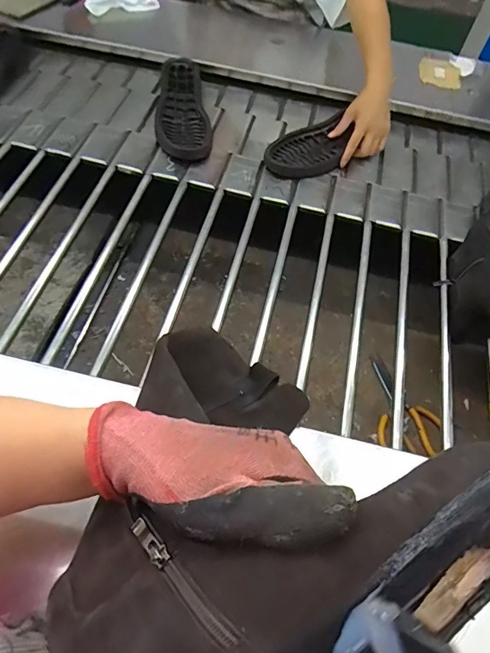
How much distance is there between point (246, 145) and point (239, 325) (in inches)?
13.19

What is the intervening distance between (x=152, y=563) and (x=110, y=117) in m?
0.792

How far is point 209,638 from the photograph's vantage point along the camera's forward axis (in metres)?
0.181

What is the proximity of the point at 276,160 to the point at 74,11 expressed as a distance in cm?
57.2

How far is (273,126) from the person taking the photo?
2.732 ft

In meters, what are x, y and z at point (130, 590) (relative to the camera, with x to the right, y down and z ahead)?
(-0.058, 0.133, 0.219)

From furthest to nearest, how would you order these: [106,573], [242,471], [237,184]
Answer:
1. [237,184]
2. [106,573]
3. [242,471]

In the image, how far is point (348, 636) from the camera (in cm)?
16.4

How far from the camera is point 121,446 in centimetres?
23.2

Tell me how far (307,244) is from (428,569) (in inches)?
30.47

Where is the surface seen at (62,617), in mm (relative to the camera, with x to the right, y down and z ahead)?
(-97, 154, 230)

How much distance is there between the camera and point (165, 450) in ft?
0.732

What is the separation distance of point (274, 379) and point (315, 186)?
41.5 centimetres

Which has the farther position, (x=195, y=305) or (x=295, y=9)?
(x=295, y=9)

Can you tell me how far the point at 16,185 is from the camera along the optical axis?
711 mm

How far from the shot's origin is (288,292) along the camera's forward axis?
87.5 cm

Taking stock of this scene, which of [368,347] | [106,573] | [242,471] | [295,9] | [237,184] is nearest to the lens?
[242,471]

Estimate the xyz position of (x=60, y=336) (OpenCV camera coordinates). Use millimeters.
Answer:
(-242, 13, 566)

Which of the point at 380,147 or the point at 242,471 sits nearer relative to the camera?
the point at 242,471

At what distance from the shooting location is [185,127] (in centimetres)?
78.0

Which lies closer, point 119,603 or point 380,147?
point 119,603

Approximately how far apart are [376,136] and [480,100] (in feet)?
4.551

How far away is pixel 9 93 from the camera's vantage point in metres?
0.838
